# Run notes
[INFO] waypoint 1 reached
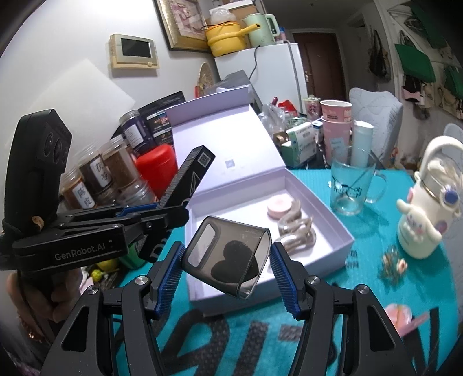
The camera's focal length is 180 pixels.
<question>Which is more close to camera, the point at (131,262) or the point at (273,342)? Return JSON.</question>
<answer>{"result": "point at (273,342)"}</answer>
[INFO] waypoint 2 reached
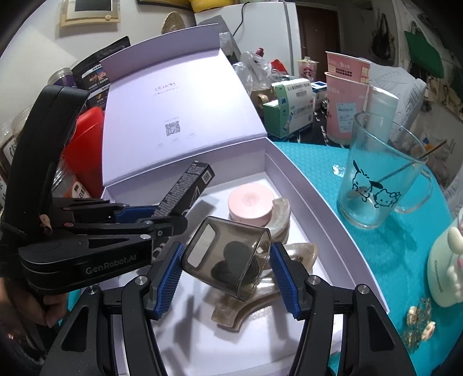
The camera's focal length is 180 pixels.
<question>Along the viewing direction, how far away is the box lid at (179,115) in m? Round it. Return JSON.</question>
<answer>{"result_m": 0.21}</answer>
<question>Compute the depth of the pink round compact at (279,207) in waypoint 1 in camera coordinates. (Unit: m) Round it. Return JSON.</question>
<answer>{"result_m": 0.32}</answer>
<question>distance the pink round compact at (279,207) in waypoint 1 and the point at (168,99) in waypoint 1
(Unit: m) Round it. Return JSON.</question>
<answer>{"result_m": 0.40}</answer>
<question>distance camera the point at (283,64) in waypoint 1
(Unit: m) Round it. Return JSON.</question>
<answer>{"result_m": 0.77}</answer>
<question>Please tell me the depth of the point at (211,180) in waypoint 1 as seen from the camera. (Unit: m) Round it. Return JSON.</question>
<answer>{"result_m": 0.37}</answer>
